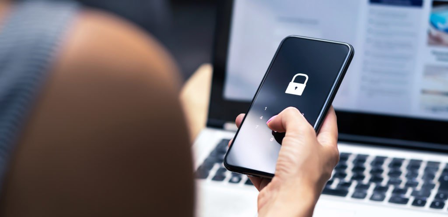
Operator: In this image, is the smartphone near x=284, y=89 narrower than 5 cm? Answer yes or no.
Robot: No.
Operator: Quick question, how long is the smartphone near x=284, y=89? Use centimetres. Digits only.
Robot: 15.5
